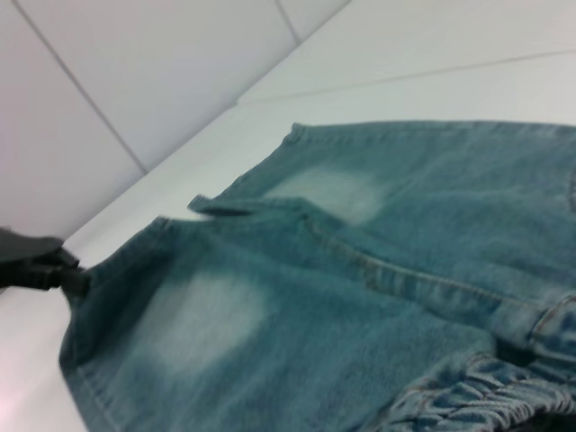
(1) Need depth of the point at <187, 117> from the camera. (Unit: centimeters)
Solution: About 94.0 centimeters
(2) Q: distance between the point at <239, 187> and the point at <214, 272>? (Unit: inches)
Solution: About 6.4 inches
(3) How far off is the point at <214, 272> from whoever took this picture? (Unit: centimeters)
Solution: About 48.7 centimeters
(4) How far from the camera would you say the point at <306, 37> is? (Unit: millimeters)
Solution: About 1052 millimeters
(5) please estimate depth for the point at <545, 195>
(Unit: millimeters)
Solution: About 342 millimeters
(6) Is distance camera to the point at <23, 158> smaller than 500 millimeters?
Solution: No
